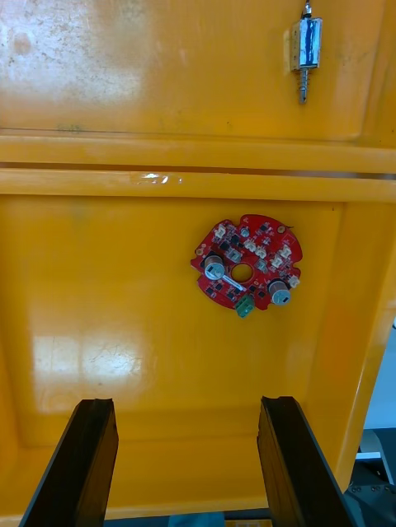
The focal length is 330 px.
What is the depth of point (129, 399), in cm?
32.6
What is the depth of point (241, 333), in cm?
31.1
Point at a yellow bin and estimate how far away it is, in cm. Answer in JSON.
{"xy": [113, 151], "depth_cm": 19.2}
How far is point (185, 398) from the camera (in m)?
0.332
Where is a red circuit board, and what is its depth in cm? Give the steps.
Pixel: (272, 236)
Edges: (205, 293), (289, 228)
Size in the image = √((289 − 205)² + (293 − 228)²) = 106 px
Actual size ≈ 9.0 cm
Distance from the camera = focal length × actual size ÷ size in the image = 330 × 9.0 ÷ 106 = 28.0 cm
